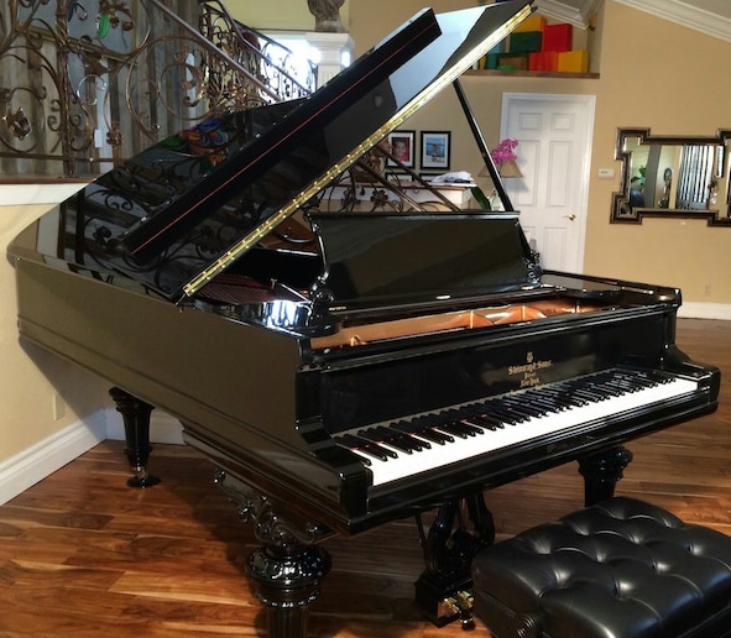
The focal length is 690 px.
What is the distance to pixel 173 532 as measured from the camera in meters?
2.62

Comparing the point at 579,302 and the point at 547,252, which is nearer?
the point at 579,302

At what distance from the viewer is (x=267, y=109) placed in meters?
2.44

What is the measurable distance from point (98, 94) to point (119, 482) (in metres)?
3.82

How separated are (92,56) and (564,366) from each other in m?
3.03

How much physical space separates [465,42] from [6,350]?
2076mm

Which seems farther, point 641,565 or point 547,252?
point 547,252

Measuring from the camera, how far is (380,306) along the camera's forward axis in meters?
1.88

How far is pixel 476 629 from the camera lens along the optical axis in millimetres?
2089

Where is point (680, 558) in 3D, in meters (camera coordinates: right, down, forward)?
(0.70, 0.53, 1.54)

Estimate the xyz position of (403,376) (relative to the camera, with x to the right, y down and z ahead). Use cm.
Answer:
(9, 13, 157)

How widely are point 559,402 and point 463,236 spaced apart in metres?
0.62

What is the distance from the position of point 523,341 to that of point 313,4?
3916mm

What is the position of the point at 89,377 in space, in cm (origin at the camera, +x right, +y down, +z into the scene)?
(-131, 28, 329)

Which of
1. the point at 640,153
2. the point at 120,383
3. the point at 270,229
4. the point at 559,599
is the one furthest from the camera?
the point at 640,153

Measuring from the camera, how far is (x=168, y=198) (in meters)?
2.10

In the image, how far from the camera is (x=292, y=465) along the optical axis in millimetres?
1404

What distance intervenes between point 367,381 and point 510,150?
19.7 feet

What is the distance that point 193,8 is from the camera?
294 inches

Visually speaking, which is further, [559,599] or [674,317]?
[674,317]

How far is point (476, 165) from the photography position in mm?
7804

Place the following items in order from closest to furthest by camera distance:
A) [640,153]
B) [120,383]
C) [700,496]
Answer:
[120,383], [700,496], [640,153]

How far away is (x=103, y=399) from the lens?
3.42 meters
